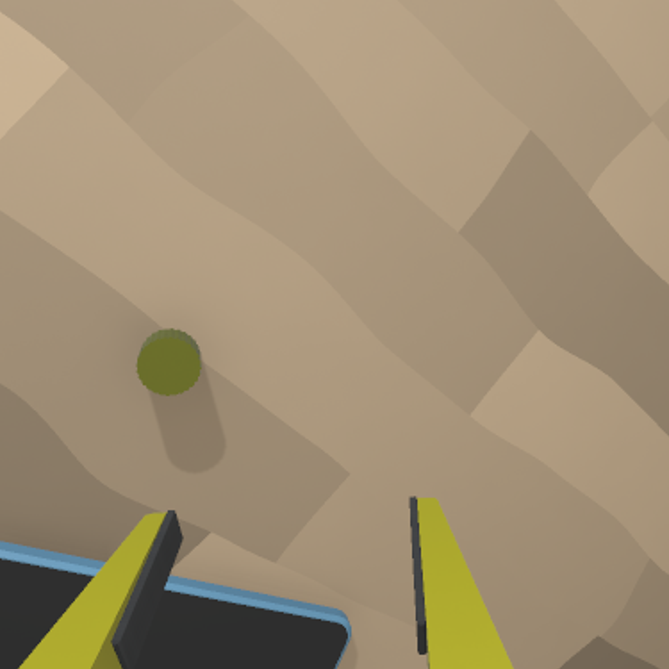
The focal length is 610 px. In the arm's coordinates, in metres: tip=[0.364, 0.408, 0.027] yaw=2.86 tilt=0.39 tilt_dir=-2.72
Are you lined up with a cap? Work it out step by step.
Cap: at (168, 363)
Where the gripper would land: (268, 435)
Offset right in the picture ≈ -0.029 m
Offset up in the picture ≈ 0.035 m
Picture right, in the arm's axes = (cos(yaw), sin(yaw)) = (cos(2.86), sin(2.86)) = (-0.961, 0.278)
Picture up, in the arm's axes = (-sin(yaw), cos(yaw)) = (-0.278, -0.961)
Move = offset right × picture right + offset up × picture up = -0.029 × (-0.961, 0.278) + 0.035 × (-0.278, -0.961) = (0.018, -0.042) m
Goal = tip + move = (0.364, 0.408) + (0.018, -0.042) = (0.382, 0.366) m
Distance to move = √(0.018² + (-0.042)²) = 0.046 m
Lined up (within 0.02 m)? 0.046 ≥ 0.02, so no
